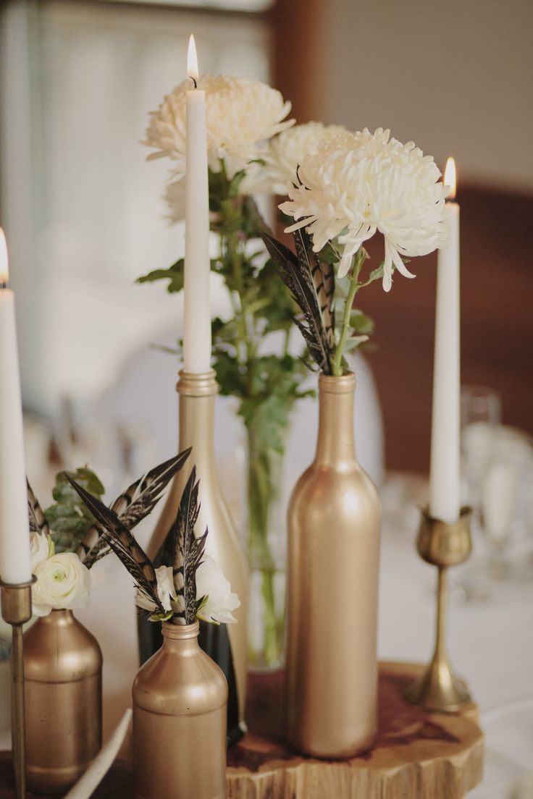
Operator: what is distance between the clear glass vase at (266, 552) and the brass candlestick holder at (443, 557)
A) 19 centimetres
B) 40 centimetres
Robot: A) 19 centimetres
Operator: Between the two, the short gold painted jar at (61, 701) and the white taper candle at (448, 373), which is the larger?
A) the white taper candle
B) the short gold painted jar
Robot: A) the white taper candle
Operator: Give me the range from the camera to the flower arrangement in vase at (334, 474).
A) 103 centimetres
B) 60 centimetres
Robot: A) 103 centimetres
